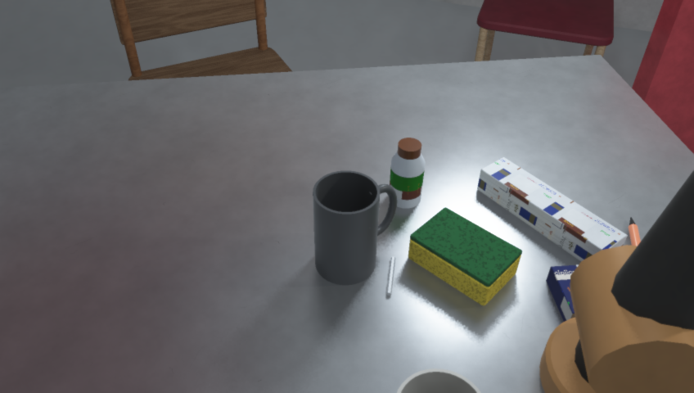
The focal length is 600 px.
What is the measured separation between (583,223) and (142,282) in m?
0.531

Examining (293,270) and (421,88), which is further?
(421,88)

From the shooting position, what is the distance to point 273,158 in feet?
2.908

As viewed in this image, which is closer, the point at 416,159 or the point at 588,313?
the point at 588,313

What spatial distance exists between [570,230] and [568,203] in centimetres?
4.8

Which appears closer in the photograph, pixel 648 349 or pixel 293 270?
pixel 648 349

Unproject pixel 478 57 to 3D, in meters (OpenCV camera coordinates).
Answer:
(0.457, -0.483, 2.100)

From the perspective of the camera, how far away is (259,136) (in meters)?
0.928

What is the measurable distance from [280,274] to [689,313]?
0.423 metres

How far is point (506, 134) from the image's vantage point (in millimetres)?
939

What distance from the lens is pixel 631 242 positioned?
2.474 ft

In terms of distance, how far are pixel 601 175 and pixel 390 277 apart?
1.223 feet

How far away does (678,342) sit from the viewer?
47.2 centimetres

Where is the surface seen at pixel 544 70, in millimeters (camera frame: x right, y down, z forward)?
(359, -229, 1095)

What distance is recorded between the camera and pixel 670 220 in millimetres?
460

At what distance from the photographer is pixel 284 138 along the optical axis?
0.924m

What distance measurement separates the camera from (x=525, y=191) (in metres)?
0.780
